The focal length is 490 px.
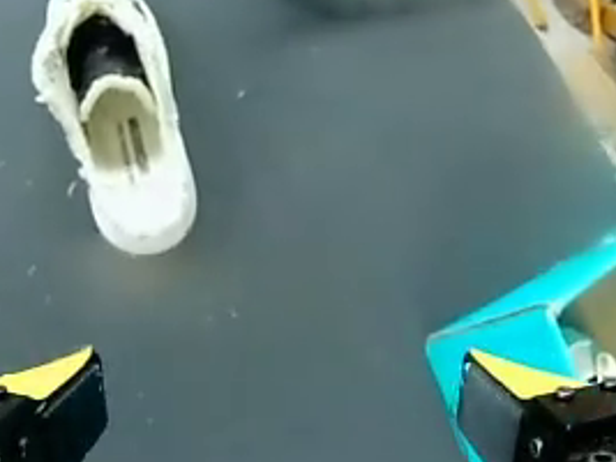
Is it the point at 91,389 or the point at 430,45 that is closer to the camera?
the point at 91,389

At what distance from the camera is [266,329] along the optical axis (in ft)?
1.130

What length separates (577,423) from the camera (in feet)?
0.225

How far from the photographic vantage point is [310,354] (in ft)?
1.131

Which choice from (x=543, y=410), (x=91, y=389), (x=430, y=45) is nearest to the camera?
(x=543, y=410)

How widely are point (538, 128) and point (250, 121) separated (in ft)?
0.972

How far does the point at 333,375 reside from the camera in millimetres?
342

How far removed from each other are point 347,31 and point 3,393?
44.8cm

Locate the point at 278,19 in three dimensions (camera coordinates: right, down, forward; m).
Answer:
(-0.028, -0.203, 0.439)

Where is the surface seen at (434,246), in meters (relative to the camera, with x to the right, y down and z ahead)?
(0.104, 0.013, 0.391)

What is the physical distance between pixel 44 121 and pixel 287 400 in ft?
0.973

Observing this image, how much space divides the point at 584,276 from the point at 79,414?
9.83 inches

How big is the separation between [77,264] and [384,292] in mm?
232

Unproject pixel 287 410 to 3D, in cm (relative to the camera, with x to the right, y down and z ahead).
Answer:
(-1.4, 12.7, 32.8)

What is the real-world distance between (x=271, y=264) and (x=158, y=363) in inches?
4.35

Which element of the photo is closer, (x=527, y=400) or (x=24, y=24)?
(x=527, y=400)

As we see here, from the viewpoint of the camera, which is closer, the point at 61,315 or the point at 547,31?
the point at 61,315

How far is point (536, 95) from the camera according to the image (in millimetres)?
476

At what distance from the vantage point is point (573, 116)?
1.570ft

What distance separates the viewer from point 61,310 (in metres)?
0.318

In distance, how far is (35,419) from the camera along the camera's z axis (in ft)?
0.265

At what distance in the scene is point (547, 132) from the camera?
1.511 ft

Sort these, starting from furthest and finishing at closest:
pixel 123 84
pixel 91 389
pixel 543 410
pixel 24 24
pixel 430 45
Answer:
pixel 430 45 > pixel 24 24 > pixel 123 84 > pixel 91 389 > pixel 543 410
